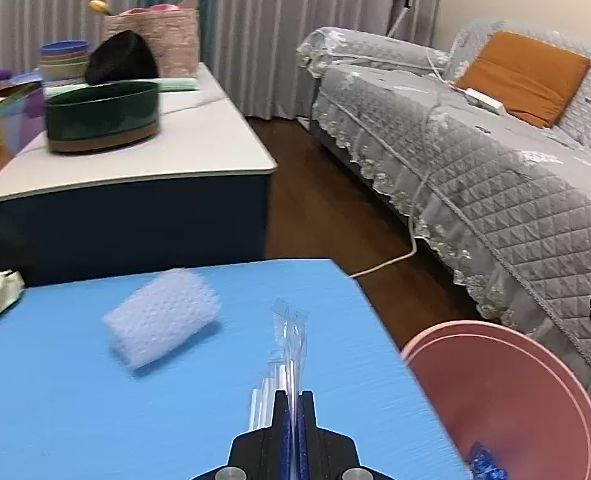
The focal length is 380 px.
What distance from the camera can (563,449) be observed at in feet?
1.00

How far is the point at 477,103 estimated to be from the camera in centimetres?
118.7

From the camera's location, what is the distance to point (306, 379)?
10.71 inches

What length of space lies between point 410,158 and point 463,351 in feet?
2.36

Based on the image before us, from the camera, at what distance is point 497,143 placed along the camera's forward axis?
2.344ft

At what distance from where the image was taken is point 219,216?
0.36 meters

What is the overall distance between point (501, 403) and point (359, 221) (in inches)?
33.81

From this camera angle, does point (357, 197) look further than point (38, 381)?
Yes

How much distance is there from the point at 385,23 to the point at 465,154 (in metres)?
1.74

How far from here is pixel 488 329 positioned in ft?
1.31

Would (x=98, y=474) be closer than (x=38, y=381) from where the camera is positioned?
Yes

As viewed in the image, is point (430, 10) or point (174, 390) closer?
point (174, 390)

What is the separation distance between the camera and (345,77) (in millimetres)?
1390

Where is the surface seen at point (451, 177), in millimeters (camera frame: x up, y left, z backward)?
(158, -367, -853)

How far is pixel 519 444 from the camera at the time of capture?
0.38 metres

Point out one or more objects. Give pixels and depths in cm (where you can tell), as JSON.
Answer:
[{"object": "white-topped cabinet", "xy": [183, 150], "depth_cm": 37.9}, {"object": "dark green bowl", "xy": [102, 116], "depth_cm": 34.8}, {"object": "white foam net sleeve", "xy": [164, 324]}, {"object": "grey quilted sofa", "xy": [544, 193], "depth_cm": 59.8}]

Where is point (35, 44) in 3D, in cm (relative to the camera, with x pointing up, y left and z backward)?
(114.2, 137.7, -153.6)

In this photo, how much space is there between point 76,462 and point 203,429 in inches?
3.61
